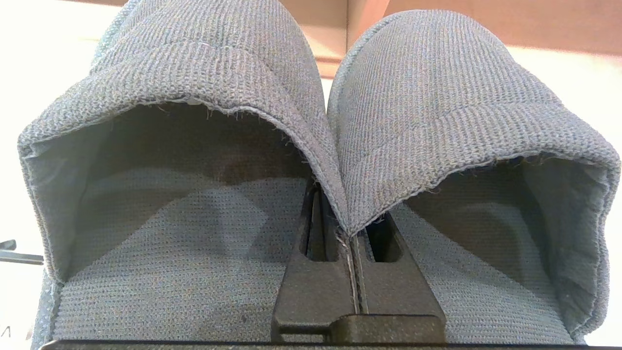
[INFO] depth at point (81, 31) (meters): 0.613
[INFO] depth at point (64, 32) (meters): 0.610
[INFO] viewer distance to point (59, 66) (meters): 0.672
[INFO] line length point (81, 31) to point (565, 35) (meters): 1.118
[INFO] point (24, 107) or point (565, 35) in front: point (24, 107)
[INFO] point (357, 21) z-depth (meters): 0.573
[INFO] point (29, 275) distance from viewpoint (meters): 0.352
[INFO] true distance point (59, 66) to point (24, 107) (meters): 0.111
